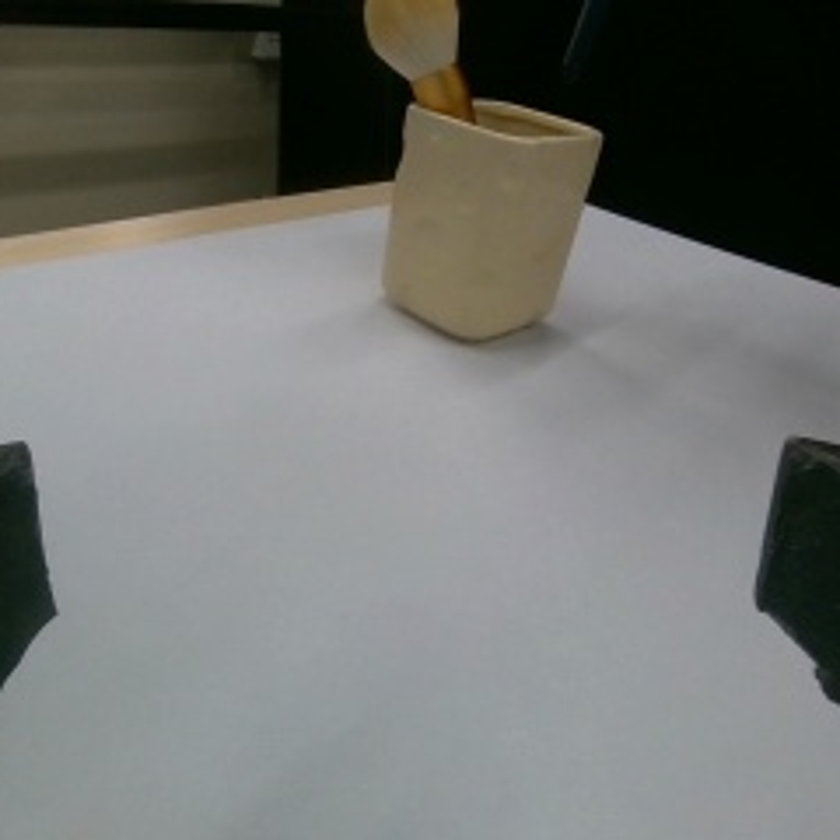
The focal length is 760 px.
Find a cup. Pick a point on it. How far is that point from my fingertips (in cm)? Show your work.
Where the fingertips would meet: pixel (391, 471), depth ≈ 11.4 cm
Cup: pixel (491, 176), depth ≈ 35.9 cm
Forward = object depth − fingertip depth = 35.9 − 11.4 = 24.5 cm
Right of the fingertips ≈ 6.8 cm
Down from the fingertips ≈ -12.3 cm
Total distance = √(forward² + right² + down²) = √(24.5² + 6.8² + (-12.3)²) = 28.2 cm
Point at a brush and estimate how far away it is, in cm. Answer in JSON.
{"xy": [414, 47], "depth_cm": 36.0}
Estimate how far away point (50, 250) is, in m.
0.506
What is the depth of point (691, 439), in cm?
35.3
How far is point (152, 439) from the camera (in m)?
0.303
